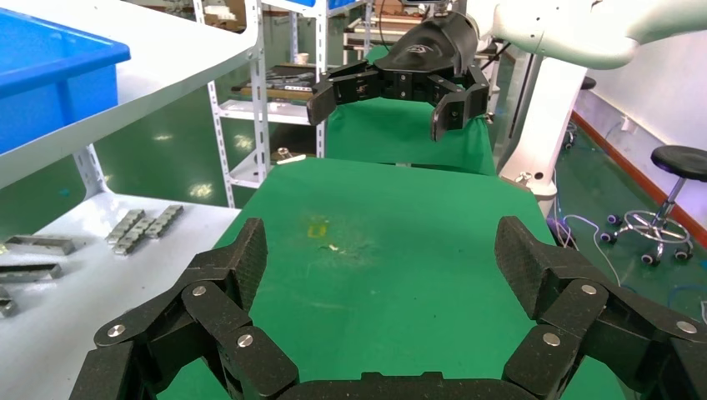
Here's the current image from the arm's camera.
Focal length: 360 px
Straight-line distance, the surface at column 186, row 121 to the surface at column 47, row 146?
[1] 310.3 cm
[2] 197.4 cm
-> 1
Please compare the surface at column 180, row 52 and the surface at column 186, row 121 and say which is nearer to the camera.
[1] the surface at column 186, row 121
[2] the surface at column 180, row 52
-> 2
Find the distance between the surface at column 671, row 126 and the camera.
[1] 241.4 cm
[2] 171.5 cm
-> 1
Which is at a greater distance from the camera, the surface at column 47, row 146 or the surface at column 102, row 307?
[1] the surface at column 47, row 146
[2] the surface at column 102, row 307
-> 2
